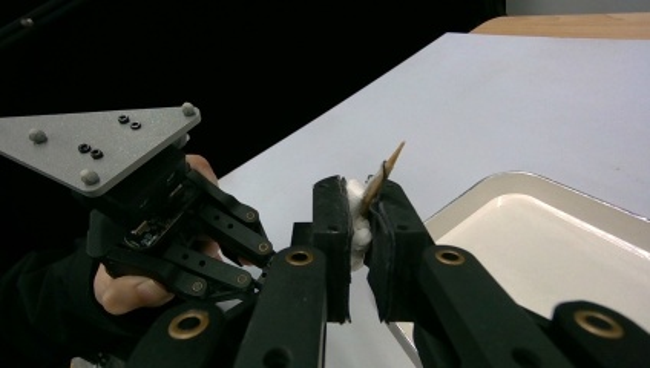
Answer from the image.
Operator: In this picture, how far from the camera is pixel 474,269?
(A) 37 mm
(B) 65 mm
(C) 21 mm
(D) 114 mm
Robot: (B)
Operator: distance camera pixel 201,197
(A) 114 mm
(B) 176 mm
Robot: (B)
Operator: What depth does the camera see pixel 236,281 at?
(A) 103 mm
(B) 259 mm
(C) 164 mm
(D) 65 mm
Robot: (C)
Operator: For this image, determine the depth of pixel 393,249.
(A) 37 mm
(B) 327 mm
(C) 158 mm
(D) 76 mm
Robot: (D)
